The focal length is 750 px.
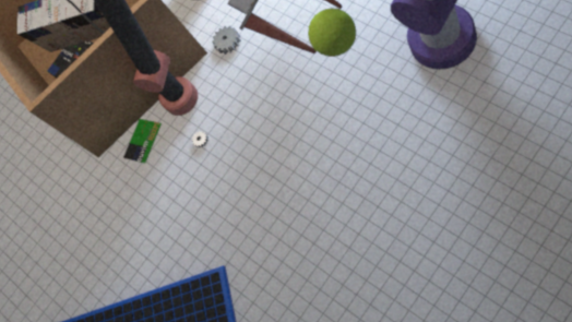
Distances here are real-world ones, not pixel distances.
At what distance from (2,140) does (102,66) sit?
0.394m

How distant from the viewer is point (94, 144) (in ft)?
4.785

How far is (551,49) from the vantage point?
4.122ft

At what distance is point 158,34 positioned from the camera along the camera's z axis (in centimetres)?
137.5

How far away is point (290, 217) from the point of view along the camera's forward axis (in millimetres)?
1306

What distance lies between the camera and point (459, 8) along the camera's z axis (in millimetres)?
1303

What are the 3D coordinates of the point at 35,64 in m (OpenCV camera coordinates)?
(-0.547, -0.210, 1.638)

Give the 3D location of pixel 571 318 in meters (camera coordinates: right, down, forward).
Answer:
(0.412, 0.226, 1.100)

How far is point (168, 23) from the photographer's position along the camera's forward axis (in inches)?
54.07

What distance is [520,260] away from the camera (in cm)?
115.3

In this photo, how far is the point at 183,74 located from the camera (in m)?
1.492

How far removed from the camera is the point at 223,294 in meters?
1.281

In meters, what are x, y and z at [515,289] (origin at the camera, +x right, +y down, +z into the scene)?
(0.344, 0.192, 1.140)
